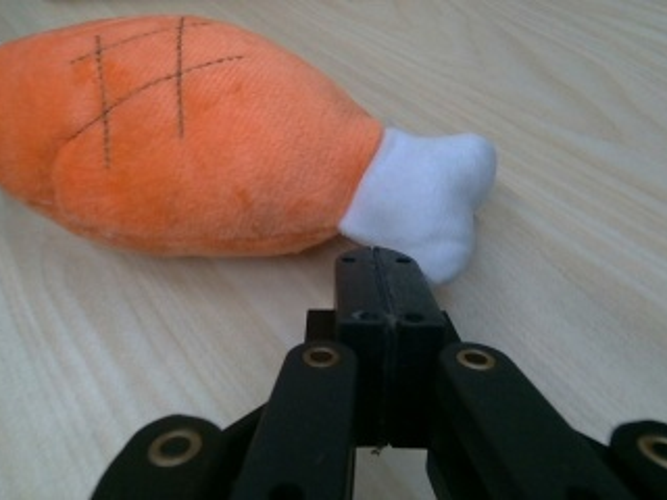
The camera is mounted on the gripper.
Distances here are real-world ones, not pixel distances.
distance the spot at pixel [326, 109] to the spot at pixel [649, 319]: 106mm.
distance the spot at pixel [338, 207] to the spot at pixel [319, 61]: 103mm.
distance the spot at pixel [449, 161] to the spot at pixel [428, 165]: 6mm.
